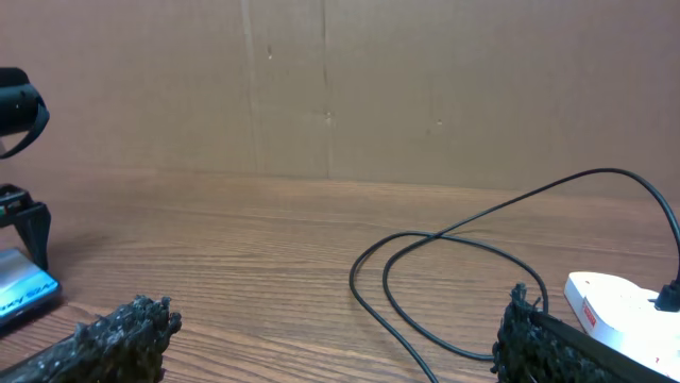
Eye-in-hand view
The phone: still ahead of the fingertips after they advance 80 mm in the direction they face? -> Yep
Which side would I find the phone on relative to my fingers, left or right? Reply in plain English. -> Horizontally, the phone is offset from the gripper to the left.
